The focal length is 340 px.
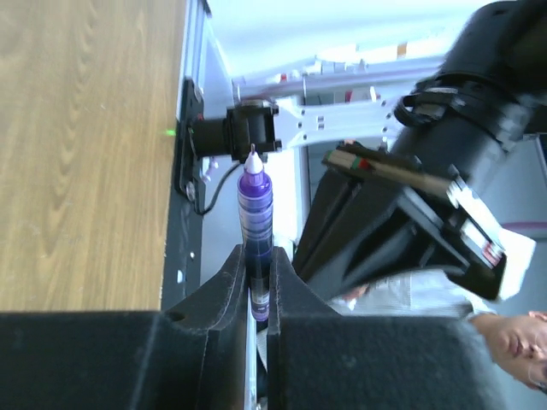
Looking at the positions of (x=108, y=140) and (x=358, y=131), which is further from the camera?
(x=358, y=131)

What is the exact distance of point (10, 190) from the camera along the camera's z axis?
219 millimetres

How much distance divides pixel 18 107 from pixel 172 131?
25.7 cm

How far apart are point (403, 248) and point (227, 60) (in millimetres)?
736

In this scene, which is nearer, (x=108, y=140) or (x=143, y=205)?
(x=108, y=140)

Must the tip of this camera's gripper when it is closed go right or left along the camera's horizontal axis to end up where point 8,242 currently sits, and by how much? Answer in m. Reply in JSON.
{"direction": "left", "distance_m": 0.168}

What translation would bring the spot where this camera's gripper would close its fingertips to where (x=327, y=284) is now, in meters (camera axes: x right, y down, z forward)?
(0.033, 0.020, 0.021)

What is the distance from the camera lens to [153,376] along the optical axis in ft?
0.106

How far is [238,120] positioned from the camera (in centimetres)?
48.8

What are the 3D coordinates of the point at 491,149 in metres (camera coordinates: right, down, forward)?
(0.112, -0.031, 0.172)

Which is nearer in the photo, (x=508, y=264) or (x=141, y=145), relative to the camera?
(x=508, y=264)

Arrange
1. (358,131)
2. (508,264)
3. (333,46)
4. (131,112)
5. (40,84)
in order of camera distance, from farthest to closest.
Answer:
(333,46)
(358,131)
(131,112)
(40,84)
(508,264)

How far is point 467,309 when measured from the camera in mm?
947

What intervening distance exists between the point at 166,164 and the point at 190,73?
0.665 feet

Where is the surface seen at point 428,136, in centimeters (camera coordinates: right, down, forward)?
(8.1, -3.9, 17.7)

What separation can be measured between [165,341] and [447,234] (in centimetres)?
17.3

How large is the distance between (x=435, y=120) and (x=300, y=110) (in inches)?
12.68

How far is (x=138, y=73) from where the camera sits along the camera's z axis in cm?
39.7

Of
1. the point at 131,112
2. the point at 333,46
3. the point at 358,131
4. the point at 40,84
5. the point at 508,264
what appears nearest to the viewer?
the point at 508,264

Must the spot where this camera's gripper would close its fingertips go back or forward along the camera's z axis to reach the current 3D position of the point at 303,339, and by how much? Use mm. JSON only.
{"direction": "back", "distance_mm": 117}

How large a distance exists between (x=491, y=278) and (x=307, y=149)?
2.470m

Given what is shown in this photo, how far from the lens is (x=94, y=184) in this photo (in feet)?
0.997

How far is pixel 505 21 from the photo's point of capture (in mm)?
173

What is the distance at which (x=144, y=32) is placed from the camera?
0.418m

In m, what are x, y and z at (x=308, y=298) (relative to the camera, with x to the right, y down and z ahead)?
(0.008, 0.023, 0.086)

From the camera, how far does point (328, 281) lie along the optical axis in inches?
6.65

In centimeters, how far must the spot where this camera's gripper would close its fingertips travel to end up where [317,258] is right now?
3.2
